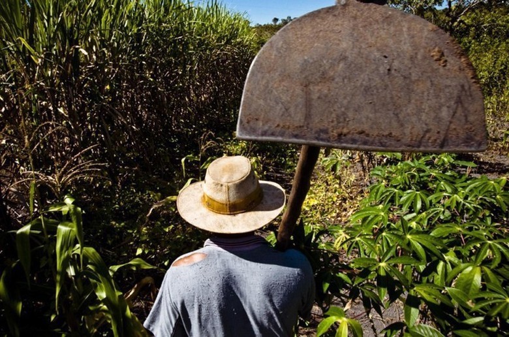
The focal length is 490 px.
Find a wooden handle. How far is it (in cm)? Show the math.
Pixel: (297, 194)
Opposite edges: (280, 249), (312, 146)
Apparent size = √((312 − 280)² + (249 − 146)²) = 108 px
True size ≈ 28.4 cm
Distance = focal length × true size / apparent size = 490 × 28.4 / 108 = 128.9 cm
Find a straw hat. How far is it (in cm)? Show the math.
Pixel: (230, 198)
Opposite edges: (177, 202), (284, 195)
Apparent size = √((284 − 177)² + (202 − 195)²) = 107 px
True size ≈ 32.0 cm
Distance = focal length × true size / apparent size = 490 × 32.0 / 107 = 146.5 cm
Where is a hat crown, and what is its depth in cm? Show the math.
Pixel: (231, 185)
Opposite edges: (223, 213), (239, 156)
Apparent size = √((239 − 223)² + (213 − 156)²) = 59 px
True size ≈ 17.4 cm
Distance = focal length × true size / apparent size = 490 × 17.4 / 59 = 144.5 cm
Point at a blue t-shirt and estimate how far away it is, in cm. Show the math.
Pixel: (235, 292)
Opposite edges: (153, 307), (313, 279)
Apparent size = √((313 − 153)² + (307 − 279)²) = 162 px
True size ≈ 48.1 cm
Distance = focal length × true size / apparent size = 490 × 48.1 / 162 = 145.5 cm
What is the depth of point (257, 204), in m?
1.49
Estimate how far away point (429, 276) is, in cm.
160.4
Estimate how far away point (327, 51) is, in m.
0.99
